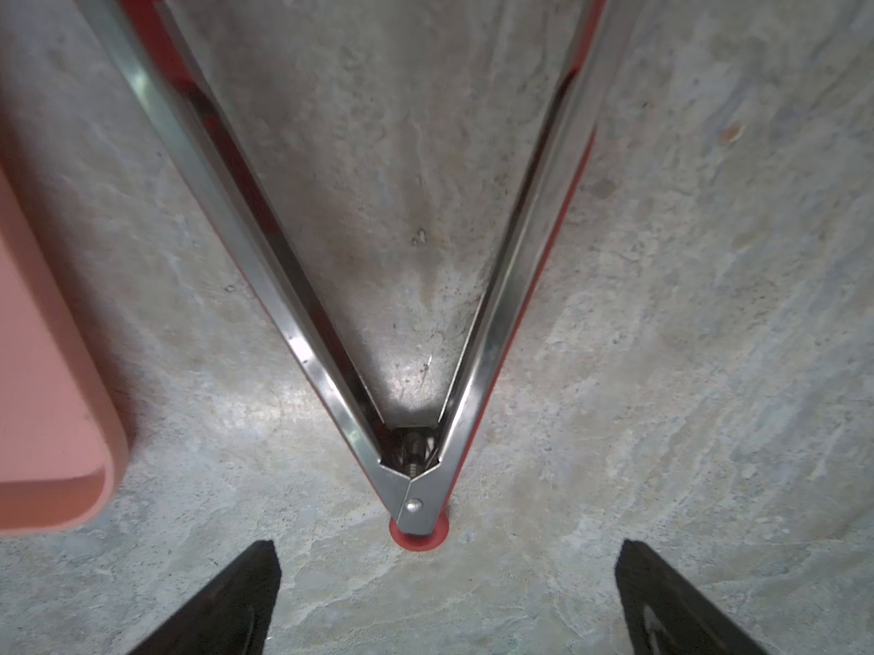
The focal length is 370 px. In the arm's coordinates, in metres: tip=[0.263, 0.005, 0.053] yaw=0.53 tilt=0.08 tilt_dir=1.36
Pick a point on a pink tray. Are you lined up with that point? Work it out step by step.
Pink tray: pixel (31, 433)
Spot straight below the gripper: (445, 483)
Error right in the picture ≈ -0.135 m
Error up in the picture ≈ 0.012 m
Picture right, in the arm's axes = (cos(yaw), sin(yaw)) = (cos(0.53), sin(0.53)) = (0.863, 0.506)
Picture up, in the arm's axes = (-sin(yaw), cos(yaw)) = (-0.506, 0.863)
Move = error right · picture right + error up · picture up = -0.135 · (0.863, 0.506) + 0.012 · (-0.506, 0.863) = (-0.123, -0.058) m
Target = tip + move = (0.263, 0.005) + (-0.123, -0.058) = (0.140, -0.053) m
Distance to move = √((-0.123)² + (-0.058)²) = 0.136 m
Lined up (within 0.02 m)? 0.136 ≥ 0.02, so no
